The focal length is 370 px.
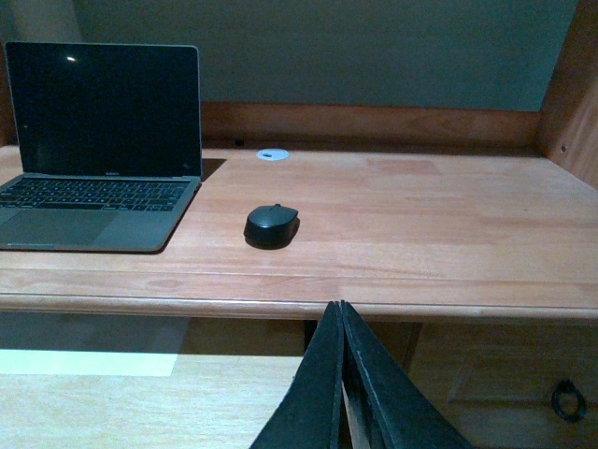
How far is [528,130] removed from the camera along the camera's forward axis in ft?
2.517

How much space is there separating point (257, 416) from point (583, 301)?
1.106 feet

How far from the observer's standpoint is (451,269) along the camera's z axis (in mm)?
411

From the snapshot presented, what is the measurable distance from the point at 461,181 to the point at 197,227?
432 millimetres

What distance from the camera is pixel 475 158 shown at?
28.12 inches

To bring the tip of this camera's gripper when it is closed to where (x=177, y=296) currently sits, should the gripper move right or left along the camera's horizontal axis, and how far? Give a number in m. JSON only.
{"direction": "left", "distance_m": 0.127}

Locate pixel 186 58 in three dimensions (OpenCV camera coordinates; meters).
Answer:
(-0.170, -0.257, 0.557)

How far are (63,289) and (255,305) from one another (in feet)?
0.643

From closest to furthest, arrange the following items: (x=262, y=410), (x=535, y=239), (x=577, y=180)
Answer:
(x=262, y=410)
(x=535, y=239)
(x=577, y=180)

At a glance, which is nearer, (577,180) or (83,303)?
(83,303)

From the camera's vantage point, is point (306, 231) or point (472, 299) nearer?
point (472, 299)

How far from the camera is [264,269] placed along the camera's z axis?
1.341 ft

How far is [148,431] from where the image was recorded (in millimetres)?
317

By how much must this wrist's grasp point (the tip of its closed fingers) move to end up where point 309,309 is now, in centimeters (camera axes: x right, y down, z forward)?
(0.2, 5.5, 26.1)

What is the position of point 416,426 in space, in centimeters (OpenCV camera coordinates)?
(1.9, 3.2, 6.0)

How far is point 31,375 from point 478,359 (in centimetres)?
46.7

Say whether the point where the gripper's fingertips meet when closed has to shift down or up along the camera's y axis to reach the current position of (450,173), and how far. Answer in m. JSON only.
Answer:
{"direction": "up", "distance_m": 0.120}

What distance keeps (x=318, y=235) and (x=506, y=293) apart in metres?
0.219

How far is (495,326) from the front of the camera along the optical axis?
1.276ft

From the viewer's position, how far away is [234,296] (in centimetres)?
36.6

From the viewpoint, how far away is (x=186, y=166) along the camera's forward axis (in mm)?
604

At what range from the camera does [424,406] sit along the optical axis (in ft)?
0.213

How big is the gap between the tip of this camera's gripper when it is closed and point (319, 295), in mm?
276

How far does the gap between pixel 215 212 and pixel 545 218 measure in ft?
1.512

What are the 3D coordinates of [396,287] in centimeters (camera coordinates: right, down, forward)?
(10.1, 6.1, 38.5)

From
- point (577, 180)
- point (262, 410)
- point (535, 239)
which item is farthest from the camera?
point (577, 180)
